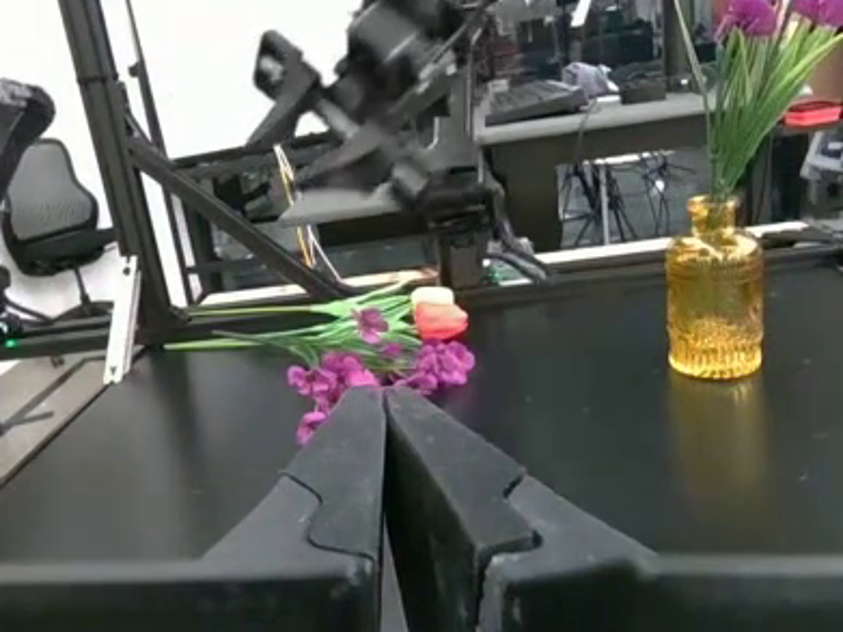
Judging from the image, the yellow vase located at [712, 255] is about thirteen centimetres long.
